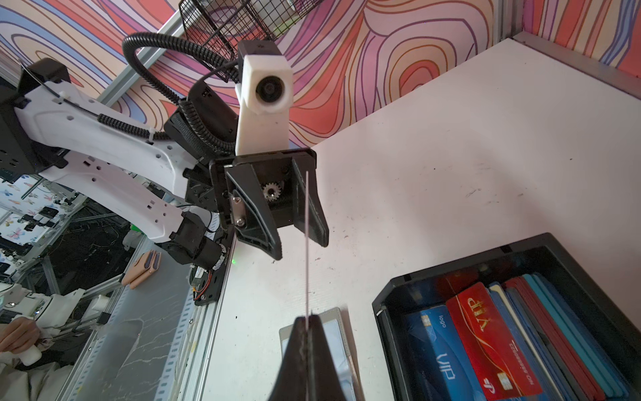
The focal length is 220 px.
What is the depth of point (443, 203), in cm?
34.6
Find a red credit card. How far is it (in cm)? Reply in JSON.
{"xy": [506, 378], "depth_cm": 20.1}
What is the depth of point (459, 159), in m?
0.374
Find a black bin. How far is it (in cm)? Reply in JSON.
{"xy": [419, 290], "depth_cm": 24.9}
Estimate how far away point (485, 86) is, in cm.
43.2
